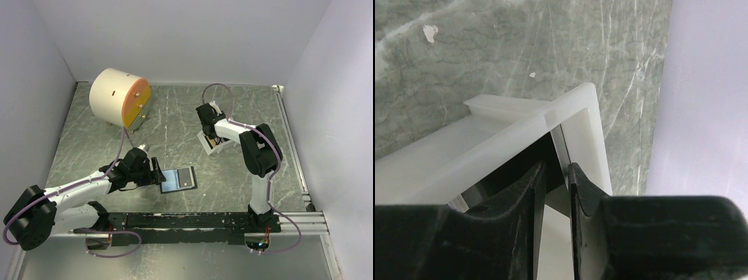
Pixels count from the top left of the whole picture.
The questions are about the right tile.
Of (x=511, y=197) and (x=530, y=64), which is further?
(x=530, y=64)

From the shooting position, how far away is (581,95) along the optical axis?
0.385ft

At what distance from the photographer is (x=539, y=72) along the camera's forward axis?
0.627 ft

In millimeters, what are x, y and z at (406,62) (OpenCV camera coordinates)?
(-87, -42, 124)

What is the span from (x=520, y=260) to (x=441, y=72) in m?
0.120

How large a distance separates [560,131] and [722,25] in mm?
381

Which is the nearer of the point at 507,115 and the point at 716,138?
the point at 507,115

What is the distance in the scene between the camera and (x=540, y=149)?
0.139 metres

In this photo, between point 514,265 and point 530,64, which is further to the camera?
point 530,64

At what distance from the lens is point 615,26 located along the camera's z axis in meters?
0.257

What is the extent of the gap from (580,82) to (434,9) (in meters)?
0.137

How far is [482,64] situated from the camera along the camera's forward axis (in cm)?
15.6

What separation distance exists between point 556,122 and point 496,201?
0.046 metres

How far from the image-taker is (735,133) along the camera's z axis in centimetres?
36.0

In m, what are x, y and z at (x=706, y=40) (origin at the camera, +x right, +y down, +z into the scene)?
(0.232, -0.162, 0.373)

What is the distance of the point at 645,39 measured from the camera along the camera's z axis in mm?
311

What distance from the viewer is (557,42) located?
0.653 ft
